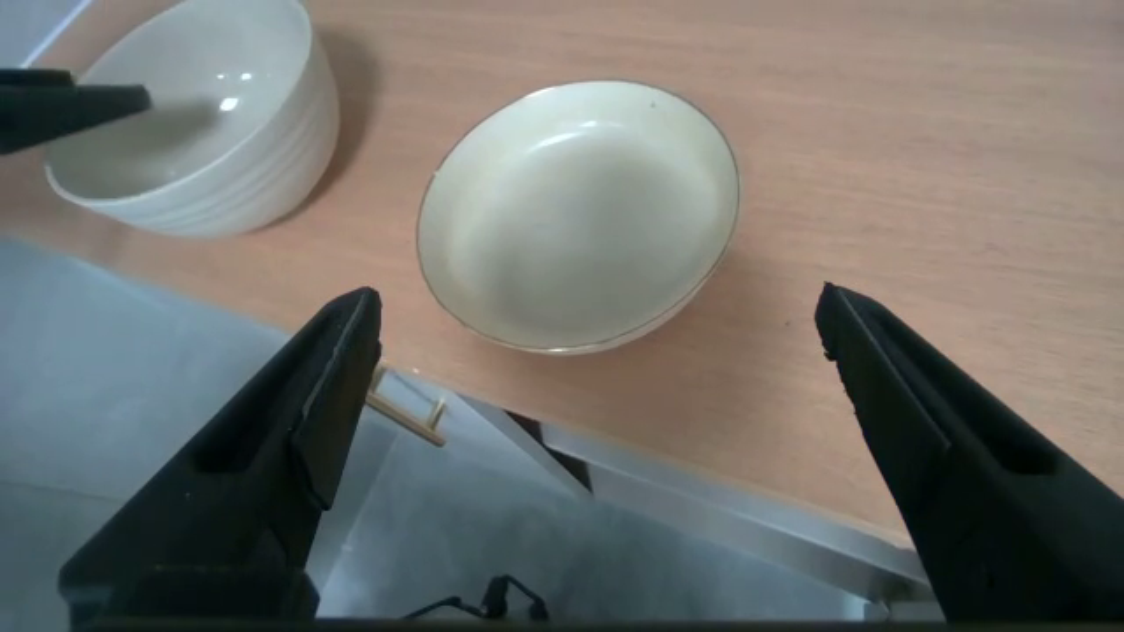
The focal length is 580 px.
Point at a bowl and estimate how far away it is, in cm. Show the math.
Pixel: (580, 213)
Endpoints: (418, 217), (736, 217)
Apparent size = 736 - 418 = 318 px
Actual size ≈ 14.8 cm
Distance = focal length × actual size / apparent size = 580 × 14.8 / 318 = 27.0 cm
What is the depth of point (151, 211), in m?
0.261
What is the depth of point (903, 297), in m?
0.219
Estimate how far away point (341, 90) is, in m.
0.374
